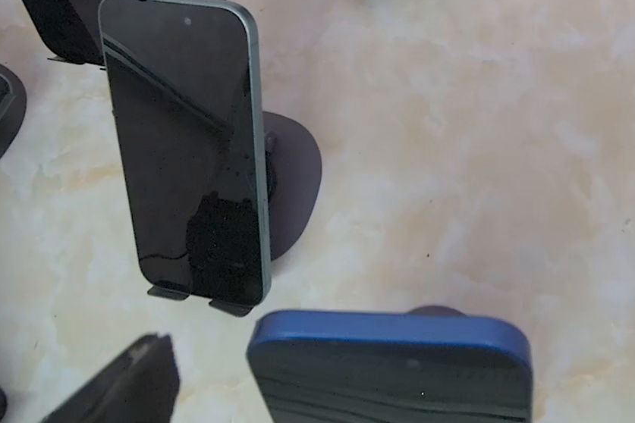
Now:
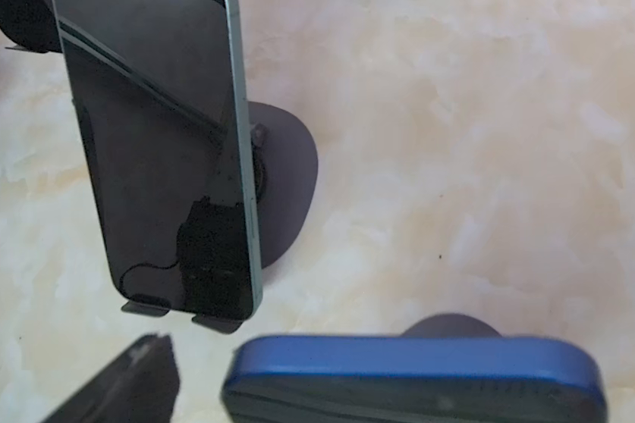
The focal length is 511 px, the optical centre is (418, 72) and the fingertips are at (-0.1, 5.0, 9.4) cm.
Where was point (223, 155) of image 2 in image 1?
[230, 152]
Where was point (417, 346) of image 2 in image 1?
[396, 319]
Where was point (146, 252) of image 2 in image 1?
[158, 243]
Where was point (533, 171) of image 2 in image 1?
[513, 182]
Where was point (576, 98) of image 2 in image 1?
[553, 117]
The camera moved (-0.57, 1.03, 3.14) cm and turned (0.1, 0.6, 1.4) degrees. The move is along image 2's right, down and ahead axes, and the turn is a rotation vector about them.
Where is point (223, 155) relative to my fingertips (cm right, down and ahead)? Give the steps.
Same point in image 1: (230, 152)
Lens distortion: small, but non-square pixels can throw off triangulation
Depth ≈ 19.8 cm
Right of the camera ≈ -7.6 cm
Down from the camera ≈ 3.0 cm
From the fingertips = (right, down, depth) − fingertips = (-7.6, 3.0, 19.8) − (-0.1, 5.0, 9.4) = (-7.5, -2.0, 10.4) cm
Between the fingers? no
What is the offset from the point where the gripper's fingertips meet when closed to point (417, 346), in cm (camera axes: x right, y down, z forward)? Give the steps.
Same point in image 1: (396, 319)
Lens distortion: small, but non-square pixels can throw off triangulation
Depth ≈ 9.0 cm
Right of the camera ≈ 0.0 cm
Down from the camera ≈ 4.5 cm
From the fingertips = (right, down, depth) − fingertips = (0.0, 4.5, 9.0) − (-0.1, 5.0, 9.4) = (0.1, -0.5, -0.4) cm
Between the fingers? yes
